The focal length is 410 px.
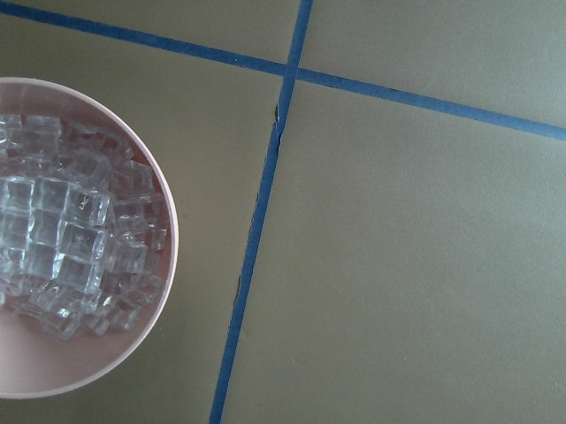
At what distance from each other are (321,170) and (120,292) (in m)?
0.188

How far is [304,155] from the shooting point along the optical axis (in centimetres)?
35.2

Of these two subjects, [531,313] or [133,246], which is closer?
[133,246]

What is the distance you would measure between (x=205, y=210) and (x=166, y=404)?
174 millimetres

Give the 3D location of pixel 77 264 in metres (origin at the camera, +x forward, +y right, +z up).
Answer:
(0.298, -0.150, -0.039)

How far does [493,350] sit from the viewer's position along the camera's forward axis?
1.198 ft

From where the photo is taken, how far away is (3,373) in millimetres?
278

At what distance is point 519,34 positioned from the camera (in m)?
0.352

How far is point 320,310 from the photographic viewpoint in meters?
0.359

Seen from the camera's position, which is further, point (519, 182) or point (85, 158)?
point (519, 182)

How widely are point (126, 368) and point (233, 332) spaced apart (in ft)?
0.322

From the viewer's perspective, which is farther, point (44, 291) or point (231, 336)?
point (231, 336)

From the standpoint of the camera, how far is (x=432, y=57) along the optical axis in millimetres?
351

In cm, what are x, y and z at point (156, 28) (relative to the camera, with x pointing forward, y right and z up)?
(34.4, -10.7, 15.4)

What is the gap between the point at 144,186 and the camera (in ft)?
0.988

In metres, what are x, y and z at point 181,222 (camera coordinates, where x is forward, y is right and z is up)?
(0.353, -0.088, -0.010)

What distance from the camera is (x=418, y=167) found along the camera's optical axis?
0.355 m

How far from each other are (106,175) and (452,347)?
0.323m

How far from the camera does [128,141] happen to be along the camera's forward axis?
0.961 feet

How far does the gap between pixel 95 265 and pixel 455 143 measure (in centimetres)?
30.8

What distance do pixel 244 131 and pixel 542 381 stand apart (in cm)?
34.8
